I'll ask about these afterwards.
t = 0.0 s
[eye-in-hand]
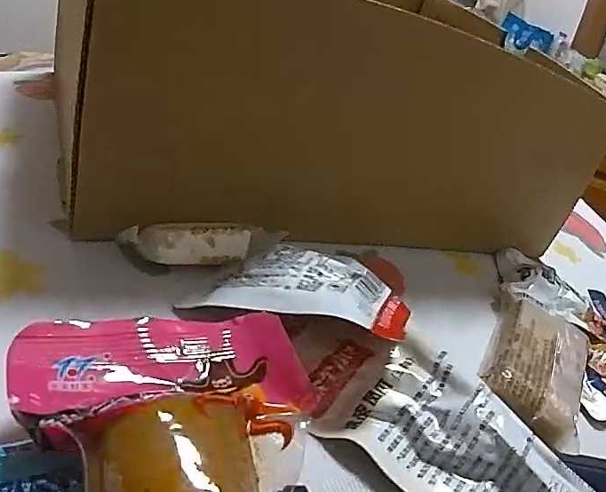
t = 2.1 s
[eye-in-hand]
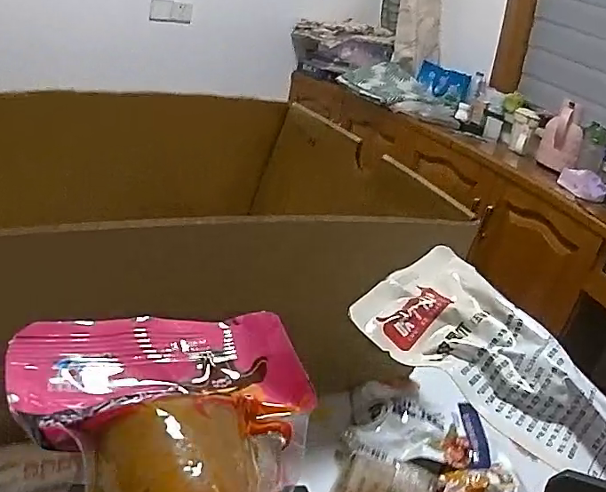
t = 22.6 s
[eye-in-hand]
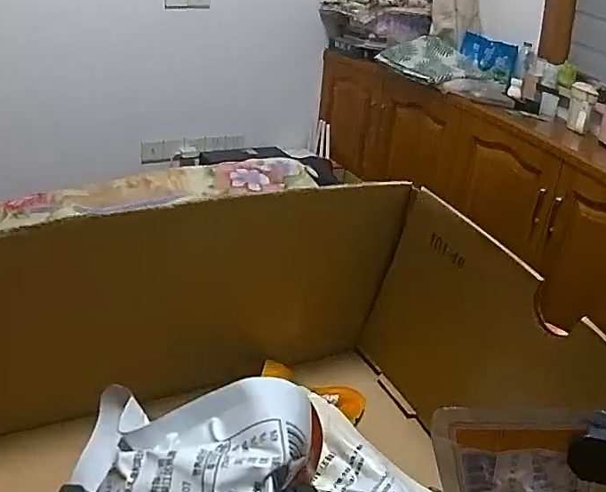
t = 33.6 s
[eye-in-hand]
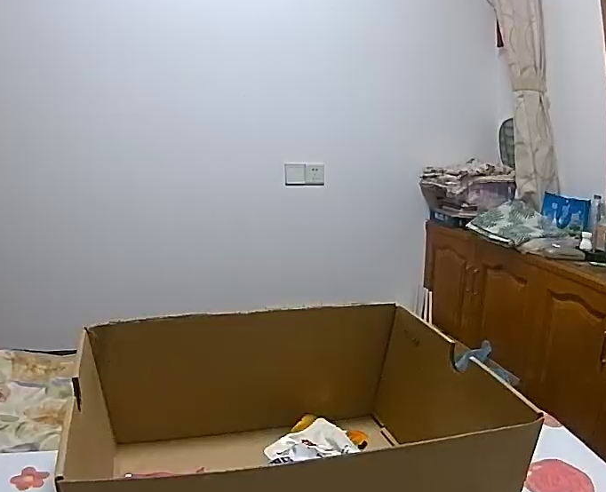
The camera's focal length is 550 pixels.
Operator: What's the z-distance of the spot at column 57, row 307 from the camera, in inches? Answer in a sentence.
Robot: From where the picture was taken, the spot at column 57, row 307 is about 80.7in away.
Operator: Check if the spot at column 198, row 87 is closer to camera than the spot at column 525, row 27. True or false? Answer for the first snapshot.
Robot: True
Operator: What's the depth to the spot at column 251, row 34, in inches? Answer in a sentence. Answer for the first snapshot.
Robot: The distance between the lens and the spot at column 251, row 34 is 7.4in.
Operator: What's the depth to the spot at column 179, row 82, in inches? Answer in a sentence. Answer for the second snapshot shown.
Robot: The spot at column 179, row 82 lies at roughly 84.9in from the camera.
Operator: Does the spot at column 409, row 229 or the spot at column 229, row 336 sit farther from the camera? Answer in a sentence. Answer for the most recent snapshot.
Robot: Checking the spot at column 409, row 229 against the spot at column 229, row 336, the farther from the camera turns out to be the spot at column 409, row 229.
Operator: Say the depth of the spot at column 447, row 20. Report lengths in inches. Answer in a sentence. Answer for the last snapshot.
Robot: The spot at column 447, row 20 appears at a camera distance of 93.5in.
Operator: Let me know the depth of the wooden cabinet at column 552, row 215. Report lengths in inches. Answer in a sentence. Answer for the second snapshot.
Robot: The z-distance from the camera to the wooden cabinet at column 552, row 215 is 54.6in.
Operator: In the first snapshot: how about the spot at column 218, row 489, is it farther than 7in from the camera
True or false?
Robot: False
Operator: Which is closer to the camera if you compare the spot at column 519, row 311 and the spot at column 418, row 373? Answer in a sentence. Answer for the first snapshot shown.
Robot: Out of the spot at column 519, row 311 and the spot at column 418, row 373, closest to the camera is the spot at column 418, row 373.
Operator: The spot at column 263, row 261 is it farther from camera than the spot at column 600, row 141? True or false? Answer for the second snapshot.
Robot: False
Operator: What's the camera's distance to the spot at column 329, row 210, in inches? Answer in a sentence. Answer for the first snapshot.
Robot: From the lens, the spot at column 329, row 210 is about 10.3in away.
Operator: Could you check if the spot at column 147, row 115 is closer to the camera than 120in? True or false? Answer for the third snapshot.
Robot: True
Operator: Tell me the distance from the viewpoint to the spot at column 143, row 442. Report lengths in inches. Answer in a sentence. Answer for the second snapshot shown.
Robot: The image puts the spot at column 143, row 442 at a depth of 3.8in.
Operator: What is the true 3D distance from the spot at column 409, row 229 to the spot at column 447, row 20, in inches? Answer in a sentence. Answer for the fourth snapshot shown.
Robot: From the spot at column 409, row 229 to the spot at column 447, row 20 it is 40.2in.
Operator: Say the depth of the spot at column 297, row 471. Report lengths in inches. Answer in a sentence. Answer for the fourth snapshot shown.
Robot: The range from the camera to the spot at column 297, row 471 is 10.7in.
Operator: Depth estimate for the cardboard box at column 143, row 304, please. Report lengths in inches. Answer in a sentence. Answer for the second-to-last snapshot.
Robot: The cardboard box at column 143, row 304 lies at roughly 10.8in from the camera.
